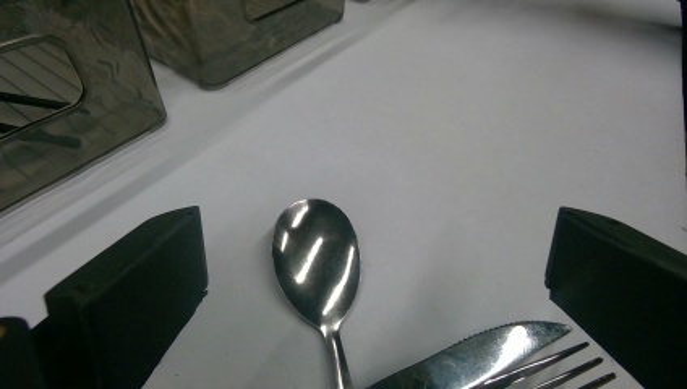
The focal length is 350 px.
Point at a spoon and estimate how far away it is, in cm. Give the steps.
Pixel: (316, 255)
Endpoints: (285, 294), (354, 294)
Size in pixels = 354 − 285 = 69 px
True size ≈ 2.6 cm
Depth = focal length × true size ÷ size in pixels = 350 × 2.6 ÷ 69 = 13.2 cm
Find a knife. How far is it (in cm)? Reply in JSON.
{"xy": [485, 354], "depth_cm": 12.7}
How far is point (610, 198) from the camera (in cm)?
19.2
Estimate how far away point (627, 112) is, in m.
0.25
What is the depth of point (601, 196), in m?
0.19
